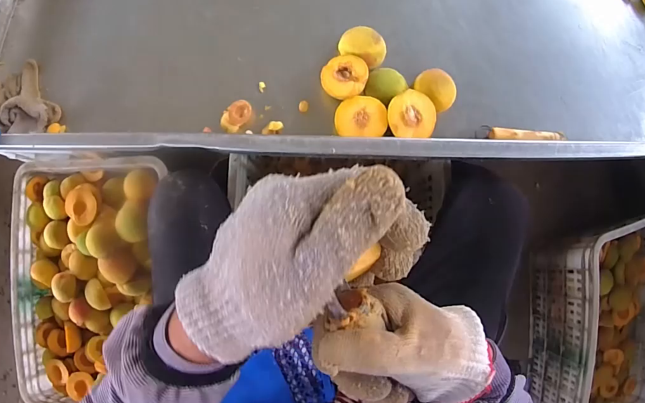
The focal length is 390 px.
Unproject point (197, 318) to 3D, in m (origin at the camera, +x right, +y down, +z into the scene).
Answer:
(-0.059, 0.059, 0.180)

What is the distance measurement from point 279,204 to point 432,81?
381 millimetres

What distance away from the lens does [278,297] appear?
0.164 m

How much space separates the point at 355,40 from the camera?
48.3 cm

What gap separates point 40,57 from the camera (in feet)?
1.672

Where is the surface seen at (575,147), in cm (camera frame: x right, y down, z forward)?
(35.7, -5.5, 45.6)

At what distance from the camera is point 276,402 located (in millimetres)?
361

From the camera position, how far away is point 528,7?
0.528m

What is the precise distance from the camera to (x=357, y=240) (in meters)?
0.166

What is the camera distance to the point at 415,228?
19.5 centimetres

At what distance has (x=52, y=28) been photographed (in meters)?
0.516

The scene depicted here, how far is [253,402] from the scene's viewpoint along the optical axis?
1.187ft

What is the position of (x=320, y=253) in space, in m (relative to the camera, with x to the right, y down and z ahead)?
(0.000, 0.022, 0.163)
